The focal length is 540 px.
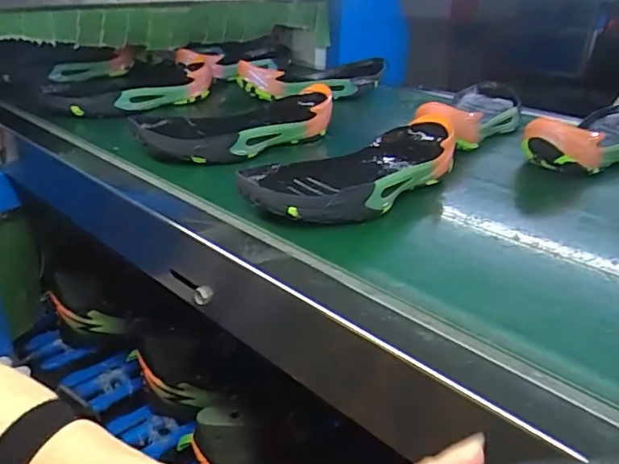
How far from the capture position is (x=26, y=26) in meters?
0.78

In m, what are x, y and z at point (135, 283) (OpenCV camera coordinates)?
(-0.296, 0.088, 0.908)

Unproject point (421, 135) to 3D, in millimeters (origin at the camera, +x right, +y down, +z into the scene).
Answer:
(135, -116, 644)

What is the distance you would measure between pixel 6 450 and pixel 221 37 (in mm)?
910

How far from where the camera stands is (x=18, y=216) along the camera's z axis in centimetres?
86.5

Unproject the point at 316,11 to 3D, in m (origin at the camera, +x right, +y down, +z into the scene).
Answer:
(0.015, -0.467, 1.135)

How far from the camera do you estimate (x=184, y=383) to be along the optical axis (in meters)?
0.78

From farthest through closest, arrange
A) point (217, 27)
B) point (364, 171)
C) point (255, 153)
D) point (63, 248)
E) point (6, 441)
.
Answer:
point (217, 27), point (63, 248), point (255, 153), point (364, 171), point (6, 441)

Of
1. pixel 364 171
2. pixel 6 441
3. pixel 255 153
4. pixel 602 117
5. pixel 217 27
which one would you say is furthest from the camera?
pixel 217 27

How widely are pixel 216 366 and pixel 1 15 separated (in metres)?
0.58

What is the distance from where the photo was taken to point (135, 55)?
3.652 feet

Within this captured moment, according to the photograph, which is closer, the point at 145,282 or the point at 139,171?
the point at 139,171

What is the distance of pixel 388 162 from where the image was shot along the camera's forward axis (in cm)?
59.8

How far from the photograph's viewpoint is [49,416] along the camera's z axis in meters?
0.27

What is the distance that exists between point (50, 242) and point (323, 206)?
0.61 metres

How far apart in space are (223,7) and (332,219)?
0.65 m

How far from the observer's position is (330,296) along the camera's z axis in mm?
383

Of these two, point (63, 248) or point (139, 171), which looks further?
point (63, 248)

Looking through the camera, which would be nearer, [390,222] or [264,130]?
[390,222]

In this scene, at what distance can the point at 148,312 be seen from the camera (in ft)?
3.00

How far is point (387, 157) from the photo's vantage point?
0.60 meters

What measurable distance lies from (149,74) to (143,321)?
536 mm

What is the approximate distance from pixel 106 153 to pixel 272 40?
2.174 feet
